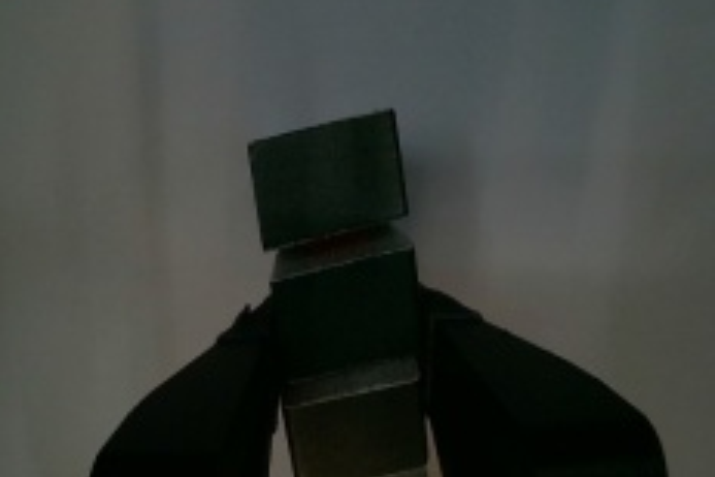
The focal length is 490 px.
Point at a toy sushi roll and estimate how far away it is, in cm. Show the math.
Position in the image: (329, 184)
Edges: (255, 196), (400, 165)
Size in the image = √((400 - 255)² + (196 - 165)²) = 148 px
True size ≈ 3.5 cm
Distance = focal length · true size / size in the image = 490 · 3.5 / 148 = 11.6 cm
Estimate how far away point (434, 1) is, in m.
0.174
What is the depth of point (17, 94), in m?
0.198
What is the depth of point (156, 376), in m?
0.211
